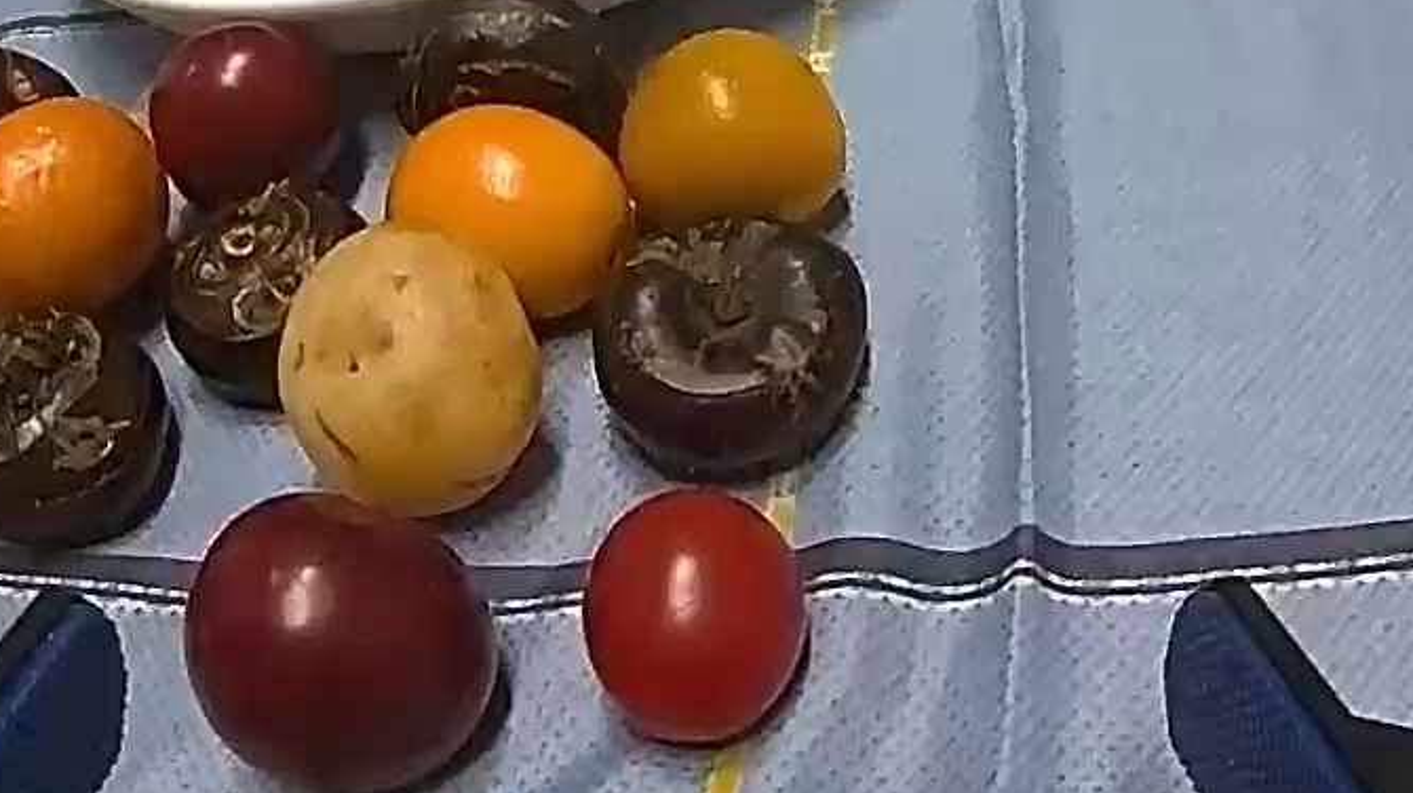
<question>Is the breadth of the bright red tomato at (692,614) smaller than 5.6cm?</question>
<answer>Yes.</answer>
<question>Looking at this photo, what's the depth of the dark red tomato at (340,667)?</question>
<answer>The depth is 14.5cm.</answer>
<question>Estimate the distance that separates the dark red tomato at (340,667) and the bright red tomato at (692,614).</question>
<answer>4.3cm</answer>
